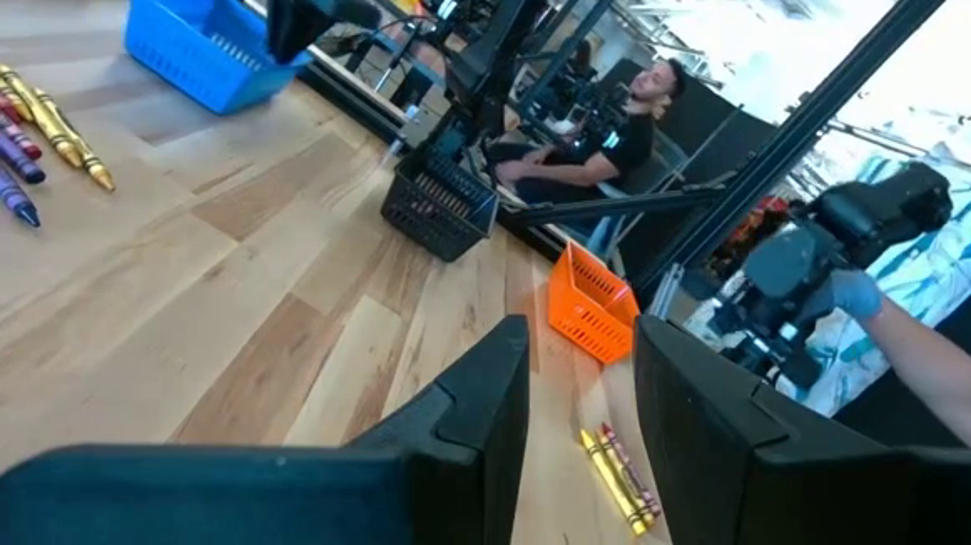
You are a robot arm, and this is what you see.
Horizontal move in the image needed to bring the black basket seen at x=440, y=208 to the yellow crayon seen at x=592, y=447: right.
Sliding the black basket seen at x=440, y=208 over to the yellow crayon seen at x=592, y=447 would move it in the image in this vertical direction: down.
